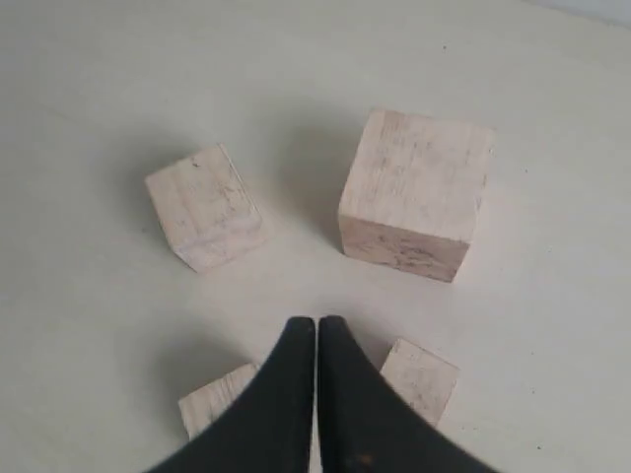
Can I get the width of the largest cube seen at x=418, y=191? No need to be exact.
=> 8 centimeters
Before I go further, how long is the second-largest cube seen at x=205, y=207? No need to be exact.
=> 8 centimeters
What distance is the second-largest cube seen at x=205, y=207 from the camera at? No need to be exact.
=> 31 centimeters
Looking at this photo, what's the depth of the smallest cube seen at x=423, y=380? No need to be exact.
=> 27 centimeters
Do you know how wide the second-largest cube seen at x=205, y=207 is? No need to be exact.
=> 6 centimeters
